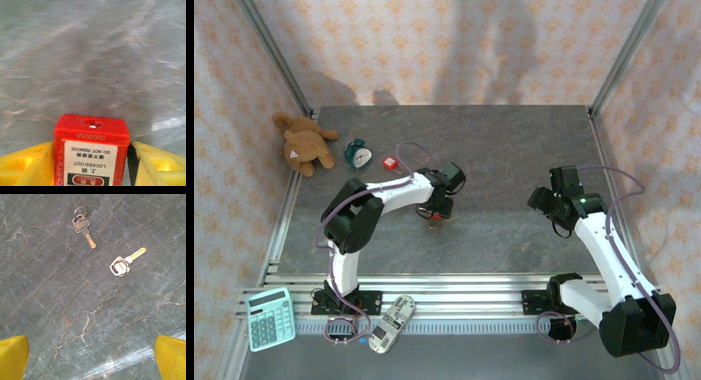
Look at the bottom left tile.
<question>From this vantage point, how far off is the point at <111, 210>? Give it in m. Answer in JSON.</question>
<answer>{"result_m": 0.207}</answer>
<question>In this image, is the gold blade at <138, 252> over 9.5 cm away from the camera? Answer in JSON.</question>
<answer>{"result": true}</answer>
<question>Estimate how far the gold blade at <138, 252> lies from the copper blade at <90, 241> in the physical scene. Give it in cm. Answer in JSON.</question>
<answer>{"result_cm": 6.8}</answer>
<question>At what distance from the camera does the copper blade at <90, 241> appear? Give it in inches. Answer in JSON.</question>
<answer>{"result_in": 8.4}</answer>
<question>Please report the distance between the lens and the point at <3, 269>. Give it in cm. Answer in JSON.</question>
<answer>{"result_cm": 24.7}</answer>
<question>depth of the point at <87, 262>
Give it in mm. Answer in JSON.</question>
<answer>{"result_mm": 217}</answer>
